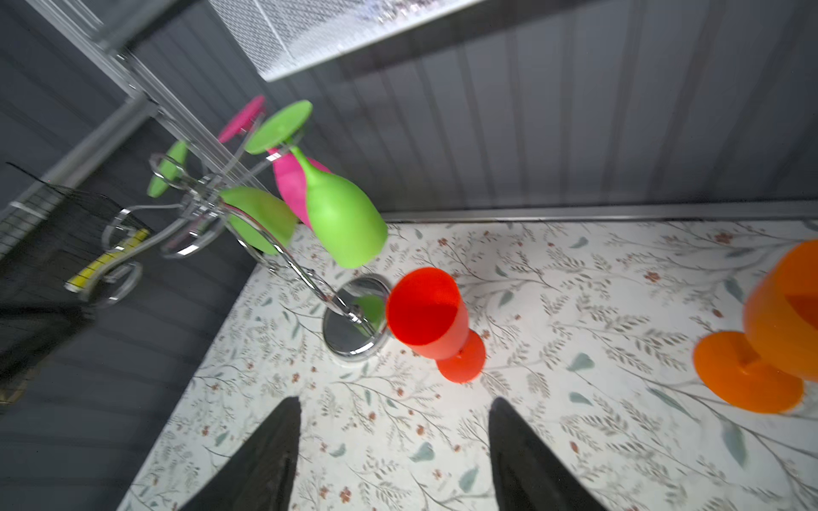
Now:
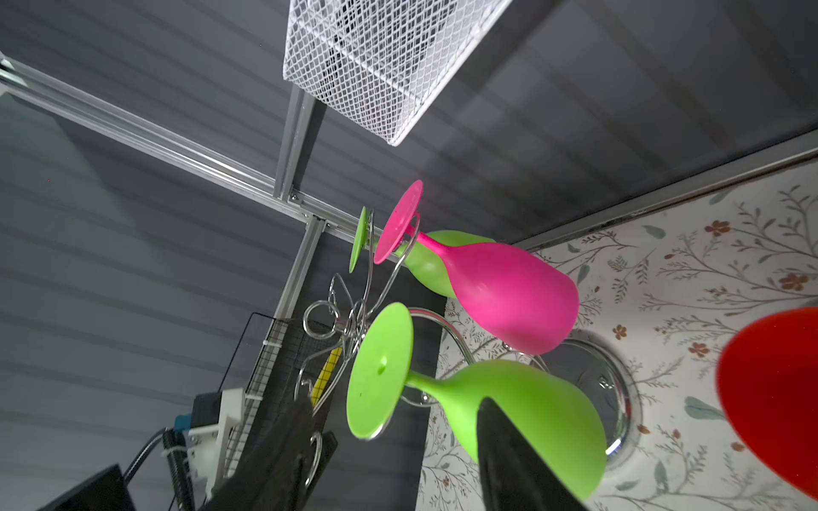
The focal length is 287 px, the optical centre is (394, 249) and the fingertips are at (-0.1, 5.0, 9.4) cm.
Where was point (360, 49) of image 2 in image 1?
out of view
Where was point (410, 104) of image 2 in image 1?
[285, 58]
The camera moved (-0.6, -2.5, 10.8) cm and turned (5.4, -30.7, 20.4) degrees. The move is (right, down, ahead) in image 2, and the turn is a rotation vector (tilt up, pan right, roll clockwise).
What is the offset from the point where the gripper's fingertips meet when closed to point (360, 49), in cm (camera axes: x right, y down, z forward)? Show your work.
In image 1: out of view, so can't triangulate
Depth by eye ≈ 19.2 cm
Right of the camera ≈ -2.2 cm
Down from the camera ≈ -12.5 cm
Offset = (right, down, depth) − fingertips = (-2.2, -12.5, 19.2) − (-0.1, 5.0, 9.4) = (-2.1, -17.5, 9.8) cm
Between the fingers? no
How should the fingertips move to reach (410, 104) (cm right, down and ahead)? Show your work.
In image 1: (285, 58)
Lens distortion: small, but non-square pixels can throw off triangulation
Depth by eye ≈ 21.7 cm
Right of the camera ≈ 1.2 cm
Down from the camera ≈ -10.3 cm
Offset = (right, down, depth) − fingertips = (1.2, -10.3, 21.7) − (-0.1, 5.0, 9.4) = (1.3, -15.3, 12.3) cm
Between the fingers? no
